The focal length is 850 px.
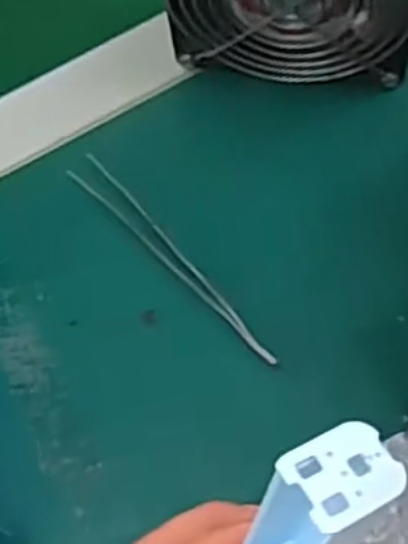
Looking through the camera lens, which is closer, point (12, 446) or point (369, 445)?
point (369, 445)

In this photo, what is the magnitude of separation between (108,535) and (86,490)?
0.023 meters

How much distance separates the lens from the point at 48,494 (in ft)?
1.266

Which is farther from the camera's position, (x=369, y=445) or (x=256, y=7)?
(x=256, y=7)

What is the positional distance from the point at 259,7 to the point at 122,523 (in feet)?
0.800

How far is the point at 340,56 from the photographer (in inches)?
16.97

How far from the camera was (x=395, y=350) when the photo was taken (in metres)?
0.393

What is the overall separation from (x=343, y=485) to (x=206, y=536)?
9.0 cm

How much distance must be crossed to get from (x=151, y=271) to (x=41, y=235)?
0.060 meters

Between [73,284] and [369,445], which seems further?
[73,284]

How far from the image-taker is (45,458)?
39.2cm

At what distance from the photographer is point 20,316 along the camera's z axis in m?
0.420

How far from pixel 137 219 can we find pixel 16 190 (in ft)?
0.217

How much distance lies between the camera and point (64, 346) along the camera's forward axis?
1.346ft

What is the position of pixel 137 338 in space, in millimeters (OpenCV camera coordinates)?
(-31, 32, 407)

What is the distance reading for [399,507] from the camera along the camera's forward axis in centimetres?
36.0

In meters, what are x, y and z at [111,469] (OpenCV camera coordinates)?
(-0.043, 0.091, 0.388)

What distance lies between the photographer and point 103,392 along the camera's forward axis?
0.401 metres

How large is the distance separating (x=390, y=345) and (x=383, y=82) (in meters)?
0.140

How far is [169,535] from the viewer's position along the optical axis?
1.018ft

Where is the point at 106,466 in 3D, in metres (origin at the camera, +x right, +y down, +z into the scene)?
(-0.045, 0.090, 0.389)
